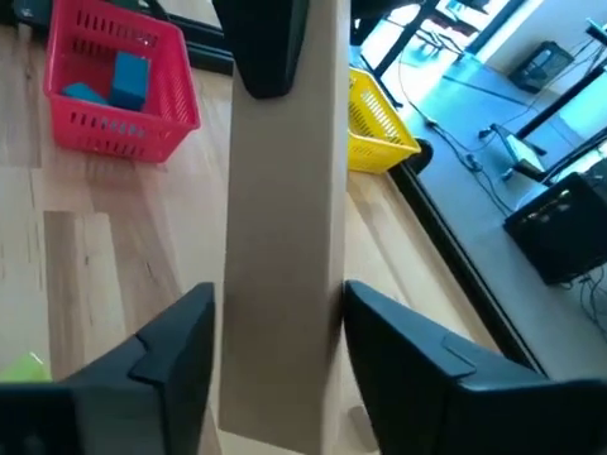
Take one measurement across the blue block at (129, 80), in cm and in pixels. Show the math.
Actual size ≈ 2.9 cm
Opposite edges: (113, 78), (147, 84)
Size in pixels = √((147 - 113)² + (84 - 78)²) = 35 px
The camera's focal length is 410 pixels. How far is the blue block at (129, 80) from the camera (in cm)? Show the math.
Distance from the camera = focal length × actual size / size in pixels = 410 × 2.9 / 35 = 34.0 cm
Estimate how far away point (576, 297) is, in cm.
243.3
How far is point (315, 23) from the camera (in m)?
0.10
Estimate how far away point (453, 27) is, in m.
3.88
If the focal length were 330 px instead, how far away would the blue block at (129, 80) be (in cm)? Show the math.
Distance from the camera = focal length × actual size / size in pixels = 330 × 2.9 / 35 = 27.3 cm
